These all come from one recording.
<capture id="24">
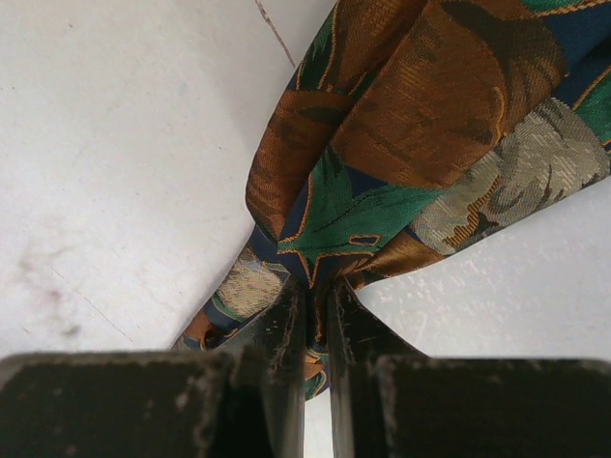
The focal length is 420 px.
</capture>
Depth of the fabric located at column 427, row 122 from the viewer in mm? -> 99 millimetres
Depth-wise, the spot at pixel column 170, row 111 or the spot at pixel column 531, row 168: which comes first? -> The spot at pixel column 531, row 168
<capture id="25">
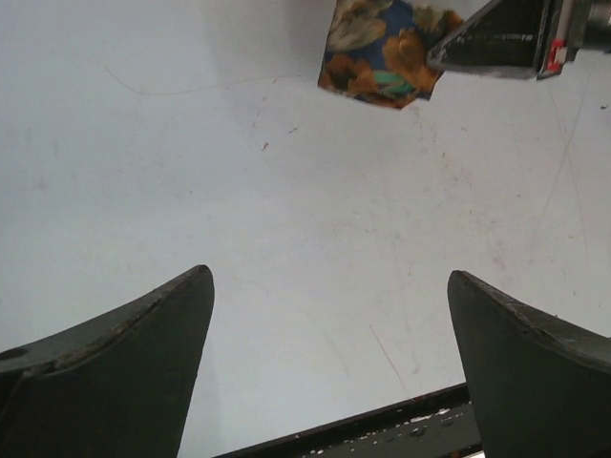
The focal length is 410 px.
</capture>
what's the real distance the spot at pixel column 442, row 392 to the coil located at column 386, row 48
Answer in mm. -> 303 millimetres
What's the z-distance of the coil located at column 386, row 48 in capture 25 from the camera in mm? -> 286 millimetres
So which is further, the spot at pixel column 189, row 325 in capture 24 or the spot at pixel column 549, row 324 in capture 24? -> The spot at pixel column 189, row 325 in capture 24
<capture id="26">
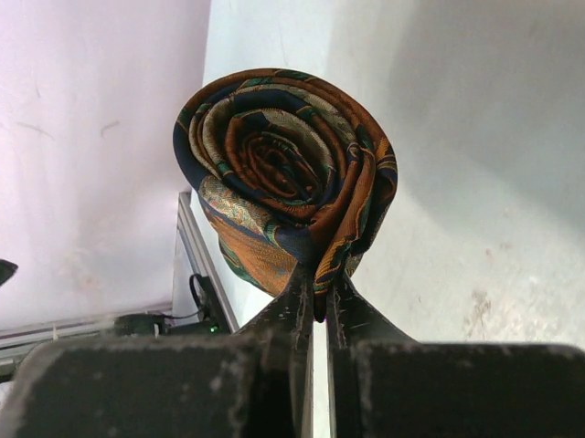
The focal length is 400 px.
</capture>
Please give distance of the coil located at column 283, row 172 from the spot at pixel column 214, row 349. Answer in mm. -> 111 millimetres
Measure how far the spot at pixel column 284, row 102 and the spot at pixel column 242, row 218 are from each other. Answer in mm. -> 48 millimetres
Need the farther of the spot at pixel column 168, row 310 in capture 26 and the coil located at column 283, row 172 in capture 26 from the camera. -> The spot at pixel column 168, row 310 in capture 26
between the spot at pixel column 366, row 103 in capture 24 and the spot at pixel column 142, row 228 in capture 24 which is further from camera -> The spot at pixel column 142, row 228 in capture 24
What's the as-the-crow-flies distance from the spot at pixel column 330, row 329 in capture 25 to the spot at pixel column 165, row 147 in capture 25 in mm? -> 209 millimetres
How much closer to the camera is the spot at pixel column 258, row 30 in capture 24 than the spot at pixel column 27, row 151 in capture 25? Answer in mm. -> 213 millimetres
